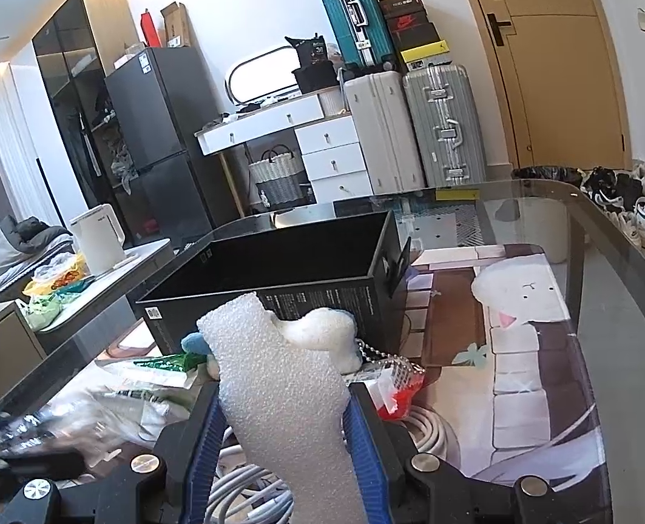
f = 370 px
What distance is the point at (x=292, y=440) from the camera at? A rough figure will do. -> About 10 centimetres.
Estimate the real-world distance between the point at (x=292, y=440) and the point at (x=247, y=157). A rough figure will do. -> About 257 centimetres.
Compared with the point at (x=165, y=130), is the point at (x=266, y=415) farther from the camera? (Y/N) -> N.
